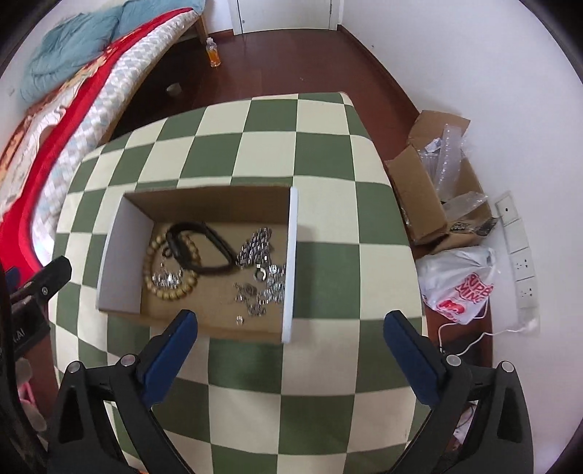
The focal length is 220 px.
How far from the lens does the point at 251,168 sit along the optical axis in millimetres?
269

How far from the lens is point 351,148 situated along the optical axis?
279 millimetres

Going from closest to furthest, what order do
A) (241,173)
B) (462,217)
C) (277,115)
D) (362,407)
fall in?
(362,407) → (241,173) → (277,115) → (462,217)

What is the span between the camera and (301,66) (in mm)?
1059

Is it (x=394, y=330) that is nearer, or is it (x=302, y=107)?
(x=394, y=330)

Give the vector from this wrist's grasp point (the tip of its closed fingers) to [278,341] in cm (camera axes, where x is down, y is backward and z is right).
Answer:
(2.7, -1.5, -0.9)

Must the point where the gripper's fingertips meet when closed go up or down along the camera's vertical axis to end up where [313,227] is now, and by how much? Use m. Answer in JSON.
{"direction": "up", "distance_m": 0.059}

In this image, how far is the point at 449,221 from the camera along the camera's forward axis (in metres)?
0.607

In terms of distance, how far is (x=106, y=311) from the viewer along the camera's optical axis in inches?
6.04

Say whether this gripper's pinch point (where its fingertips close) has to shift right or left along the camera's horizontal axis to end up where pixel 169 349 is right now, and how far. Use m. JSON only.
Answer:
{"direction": "left", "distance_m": 0.051}

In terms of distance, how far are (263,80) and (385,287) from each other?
1287 mm

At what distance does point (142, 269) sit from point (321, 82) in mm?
1268

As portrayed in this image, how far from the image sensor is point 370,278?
22.8 centimetres

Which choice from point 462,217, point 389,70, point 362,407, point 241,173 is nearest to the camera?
point 362,407

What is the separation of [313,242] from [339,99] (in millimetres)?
264

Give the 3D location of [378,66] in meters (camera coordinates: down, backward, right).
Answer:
(-1.169, -1.016, 0.568)

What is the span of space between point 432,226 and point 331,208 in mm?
478

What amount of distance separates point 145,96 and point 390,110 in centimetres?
153.1

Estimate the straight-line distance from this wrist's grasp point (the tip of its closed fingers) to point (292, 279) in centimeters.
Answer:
3.1

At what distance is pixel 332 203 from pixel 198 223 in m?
0.151

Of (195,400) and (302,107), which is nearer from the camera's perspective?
(195,400)

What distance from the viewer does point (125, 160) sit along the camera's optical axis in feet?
0.937

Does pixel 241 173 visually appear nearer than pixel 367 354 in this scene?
No

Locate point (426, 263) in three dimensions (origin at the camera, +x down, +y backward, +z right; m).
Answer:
(0.049, -0.607, 0.425)

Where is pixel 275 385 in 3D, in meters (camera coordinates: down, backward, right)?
(0.138, -0.196, -0.015)

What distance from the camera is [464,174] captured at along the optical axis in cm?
59.4

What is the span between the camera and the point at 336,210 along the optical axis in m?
0.251
